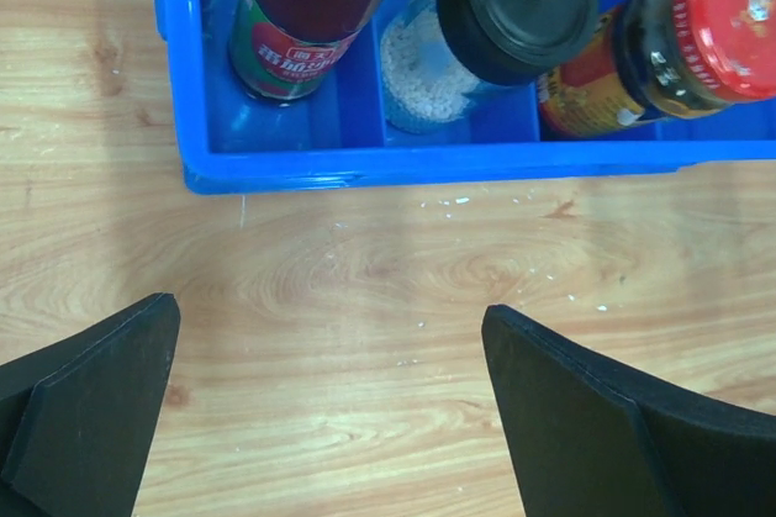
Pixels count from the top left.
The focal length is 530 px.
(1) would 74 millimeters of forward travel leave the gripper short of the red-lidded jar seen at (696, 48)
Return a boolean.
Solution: True
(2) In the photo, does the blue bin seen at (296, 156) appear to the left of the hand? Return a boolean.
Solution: True
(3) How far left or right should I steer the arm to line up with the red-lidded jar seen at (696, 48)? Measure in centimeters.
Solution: Right: 14 centimeters
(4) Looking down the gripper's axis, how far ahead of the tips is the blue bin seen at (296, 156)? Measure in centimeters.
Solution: Approx. 7 centimeters
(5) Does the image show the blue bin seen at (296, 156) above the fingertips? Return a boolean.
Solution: True
